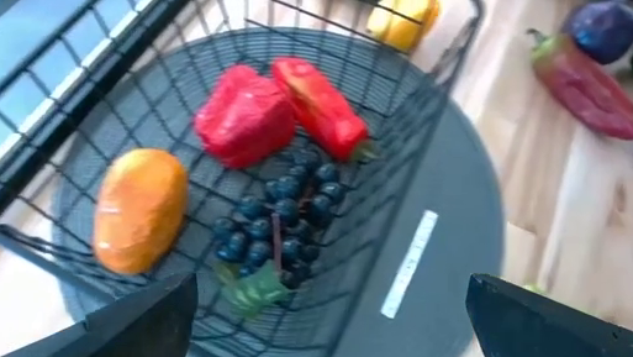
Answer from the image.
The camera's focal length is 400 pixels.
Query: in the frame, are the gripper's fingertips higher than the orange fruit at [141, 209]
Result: No
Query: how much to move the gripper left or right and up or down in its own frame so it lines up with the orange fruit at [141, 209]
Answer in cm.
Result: Left: 11.8 cm, down: 2.6 cm
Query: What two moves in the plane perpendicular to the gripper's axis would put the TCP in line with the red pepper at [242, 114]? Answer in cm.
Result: Left: 5.8 cm, up: 2.9 cm
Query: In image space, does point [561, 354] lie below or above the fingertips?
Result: Below
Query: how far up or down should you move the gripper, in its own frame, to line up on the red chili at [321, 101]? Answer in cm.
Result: Up: 3.6 cm
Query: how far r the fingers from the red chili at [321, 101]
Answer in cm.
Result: 25.0 cm
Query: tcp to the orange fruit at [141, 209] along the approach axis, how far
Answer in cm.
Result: 15.2 cm
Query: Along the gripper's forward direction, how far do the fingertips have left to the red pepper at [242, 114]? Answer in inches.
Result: 8.4 in
